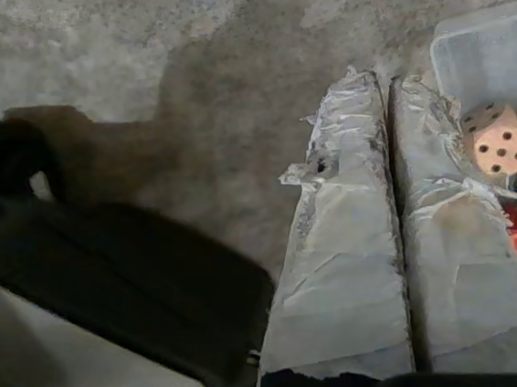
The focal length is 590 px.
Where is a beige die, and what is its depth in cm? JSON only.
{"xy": [499, 143], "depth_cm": 48.4}
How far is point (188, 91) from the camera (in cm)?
53.6
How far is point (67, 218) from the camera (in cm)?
39.3
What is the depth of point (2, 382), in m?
0.352
